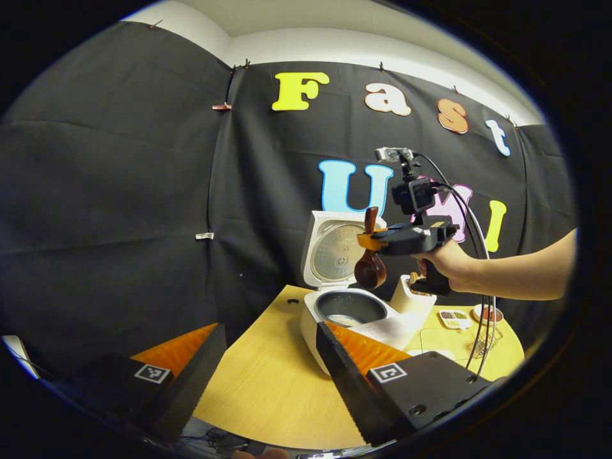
I need to know which of the surface at column 222, row 99 and the surface at column 137, row 280 is farther from the camera. Tell me briefly.
Answer: Probably the surface at column 222, row 99.
Is the surface at column 102, row 289 further back in the scene than the surface at column 320, row 91? Write 1 for yes and 0 for no.
Answer: 0
Say the depth of the white chopstick holder at column 407, row 296. Round it. Tell me briefly.
Answer: Roughly 59cm.
Estimate how far from the lens the surface at column 209, row 167 is. Round it. Answer in a sentence.
Answer: Its depth is about 84cm.
